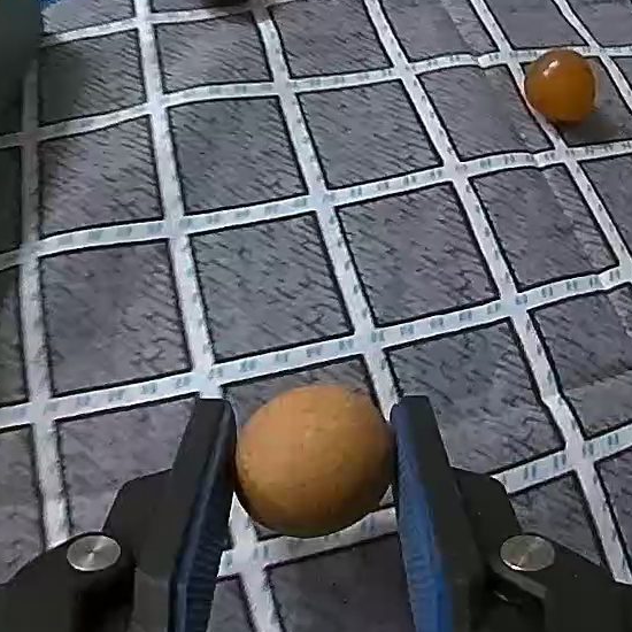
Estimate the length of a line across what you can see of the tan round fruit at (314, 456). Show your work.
Actual span ≈ 2.4 cm
Opposite edges: (314, 385), (314, 536)
Span in pixels = 536 − 385 = 151 px
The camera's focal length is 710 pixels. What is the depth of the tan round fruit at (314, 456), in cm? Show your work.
Depth = focal length × actual span / span in pixels = 710 × 2.4 / 151 = 11.3 cm
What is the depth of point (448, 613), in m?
0.071
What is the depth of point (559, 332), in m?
0.172
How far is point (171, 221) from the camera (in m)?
0.183
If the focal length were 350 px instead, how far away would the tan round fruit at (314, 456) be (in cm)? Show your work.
Depth = focal length × actual span / span in pixels = 350 × 2.4 / 151 = 5.6 cm
